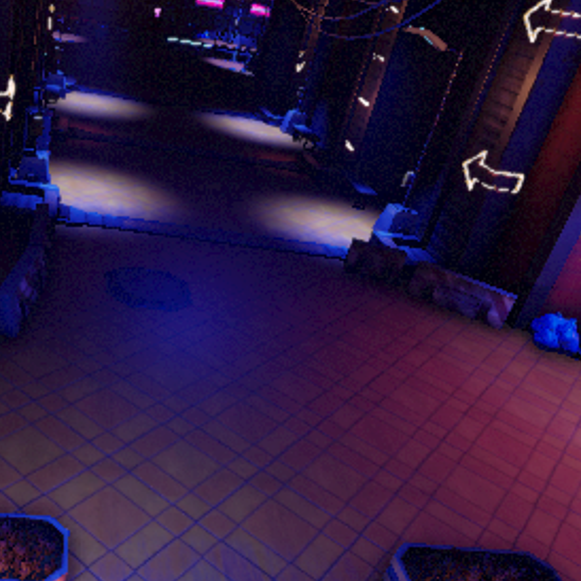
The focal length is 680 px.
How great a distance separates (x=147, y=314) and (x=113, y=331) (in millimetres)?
1180

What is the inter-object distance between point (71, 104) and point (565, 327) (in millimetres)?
22071

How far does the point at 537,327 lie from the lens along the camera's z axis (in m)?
18.7

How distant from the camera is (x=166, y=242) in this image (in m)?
18.4

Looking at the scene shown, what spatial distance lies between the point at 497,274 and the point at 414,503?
10355 millimetres

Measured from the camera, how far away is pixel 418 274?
63.3 feet

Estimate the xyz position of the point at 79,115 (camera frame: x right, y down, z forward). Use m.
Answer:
(-9.17, -7.53, 28.42)

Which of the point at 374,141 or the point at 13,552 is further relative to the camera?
the point at 374,141

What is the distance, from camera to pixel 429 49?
25431 mm

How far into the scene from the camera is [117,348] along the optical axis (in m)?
12.9

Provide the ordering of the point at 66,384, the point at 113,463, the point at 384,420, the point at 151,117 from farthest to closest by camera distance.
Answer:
the point at 151,117 > the point at 384,420 > the point at 66,384 > the point at 113,463

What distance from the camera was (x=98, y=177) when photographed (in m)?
21.8

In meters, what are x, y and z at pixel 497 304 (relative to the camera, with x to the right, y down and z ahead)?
(4.97, 0.42, 18.73)

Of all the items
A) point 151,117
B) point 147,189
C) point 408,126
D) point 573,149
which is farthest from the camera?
point 151,117

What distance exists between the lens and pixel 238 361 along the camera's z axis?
13.8 meters

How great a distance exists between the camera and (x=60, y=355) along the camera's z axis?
1217cm

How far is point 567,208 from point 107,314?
11208 mm

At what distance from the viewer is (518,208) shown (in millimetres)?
19971

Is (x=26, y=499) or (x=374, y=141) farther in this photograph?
(x=374, y=141)

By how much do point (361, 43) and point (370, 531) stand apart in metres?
25.0

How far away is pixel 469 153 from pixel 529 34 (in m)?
3.25

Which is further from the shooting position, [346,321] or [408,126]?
[408,126]

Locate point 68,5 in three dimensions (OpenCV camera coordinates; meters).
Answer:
(-18.87, -24.01, 55.91)
